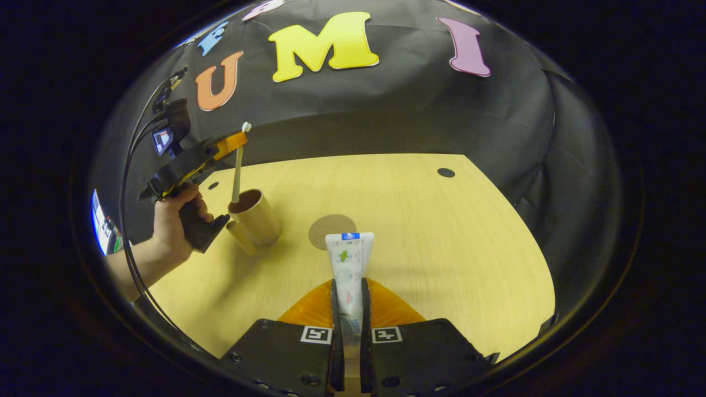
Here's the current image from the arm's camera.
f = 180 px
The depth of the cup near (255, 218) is 0.290 m.
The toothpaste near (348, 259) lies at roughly 0.144 m from the camera.
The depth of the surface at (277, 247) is 0.334 m.
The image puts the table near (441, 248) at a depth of 0.286 m.
